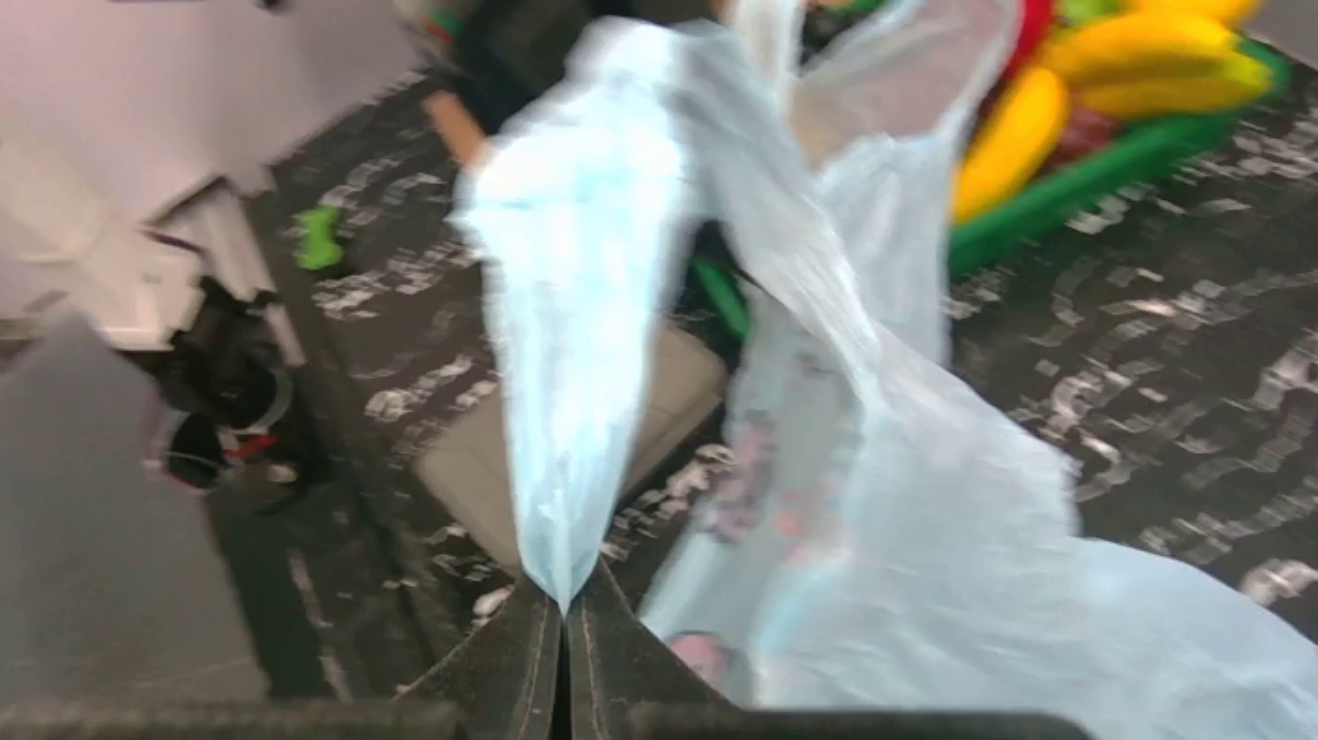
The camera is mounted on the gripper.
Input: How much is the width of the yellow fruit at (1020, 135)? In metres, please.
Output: Roughly 0.042 metres.
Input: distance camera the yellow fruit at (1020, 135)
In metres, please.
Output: Roughly 0.482 metres.
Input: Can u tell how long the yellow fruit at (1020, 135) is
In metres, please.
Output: Roughly 0.103 metres.
